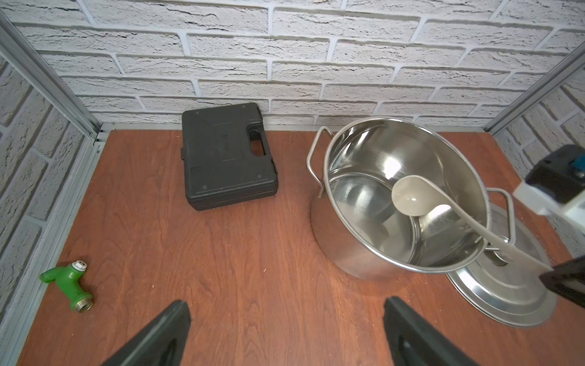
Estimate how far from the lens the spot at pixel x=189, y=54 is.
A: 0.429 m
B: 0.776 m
A
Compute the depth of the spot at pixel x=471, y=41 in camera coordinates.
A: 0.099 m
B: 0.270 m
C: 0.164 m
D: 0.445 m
D
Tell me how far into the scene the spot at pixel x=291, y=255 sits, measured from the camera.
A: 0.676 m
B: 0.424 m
B
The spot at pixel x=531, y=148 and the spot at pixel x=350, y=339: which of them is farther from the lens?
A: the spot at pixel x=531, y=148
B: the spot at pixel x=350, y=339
A
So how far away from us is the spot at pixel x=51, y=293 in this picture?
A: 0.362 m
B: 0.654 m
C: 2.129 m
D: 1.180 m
A
